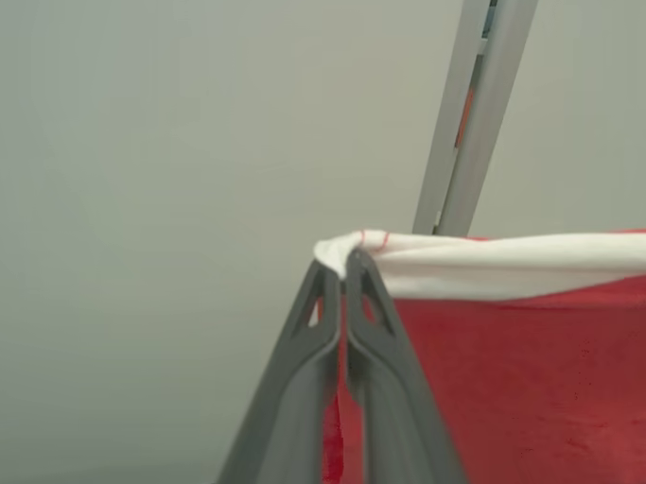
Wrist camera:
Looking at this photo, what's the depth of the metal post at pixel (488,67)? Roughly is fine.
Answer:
47cm
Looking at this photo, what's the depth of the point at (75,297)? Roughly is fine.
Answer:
52cm
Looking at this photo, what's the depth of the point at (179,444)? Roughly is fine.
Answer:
66cm
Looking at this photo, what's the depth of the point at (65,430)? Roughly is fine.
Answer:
62cm
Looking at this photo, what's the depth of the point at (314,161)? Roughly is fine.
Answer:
49cm
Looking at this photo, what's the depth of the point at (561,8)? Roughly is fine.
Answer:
45cm
